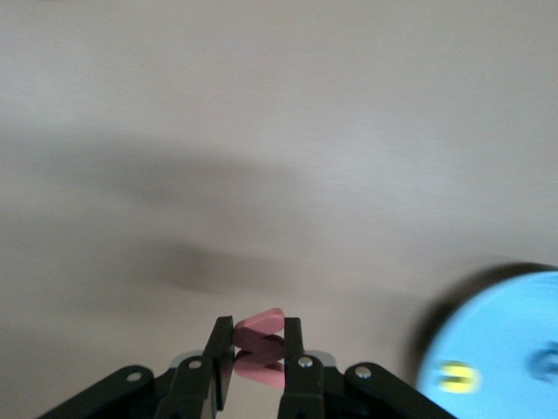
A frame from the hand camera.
[request] Need depth of the small yellow letter located at (456, 377) from the camera.
[reply] 27.4 cm
[request] Please tell me whether the pink letter located at (259, 337) or the surface at (410, 297) is farther from the camera.
[reply] the surface at (410, 297)
[request] In this picture, how far from the camera is the surface at (25, 333)?
[reply] 27.2 cm
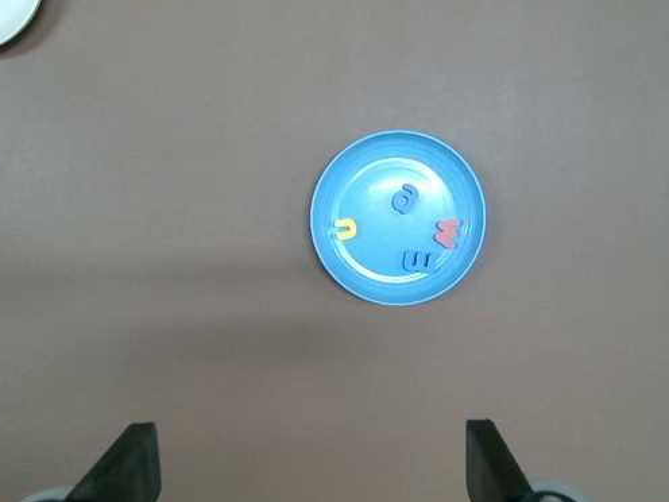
[request] Need depth of the surface at (348, 244) from the camera.
[reply] 60.8 cm
[request] In this picture, how far from the camera is the blue plate located at (397, 217)?
[reply] 60.3 cm
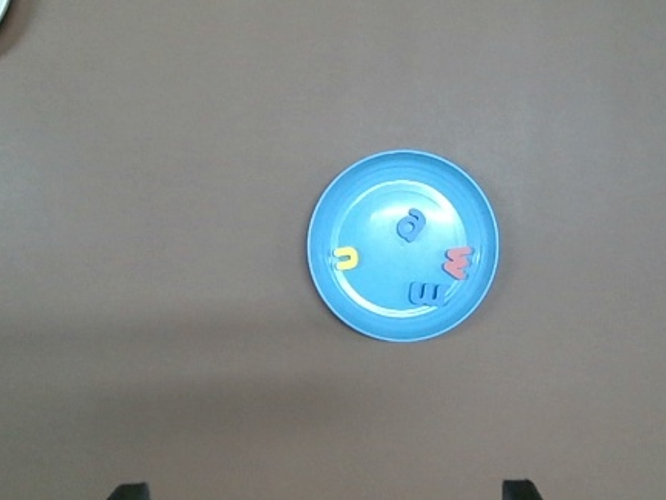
[request] Need depth of the blue plate located at (380, 196) from the camera.
[reply] 62.7 cm
[request] In this picture, how far from the camera is the surface at (559, 53)?
[reply] 61.9 cm
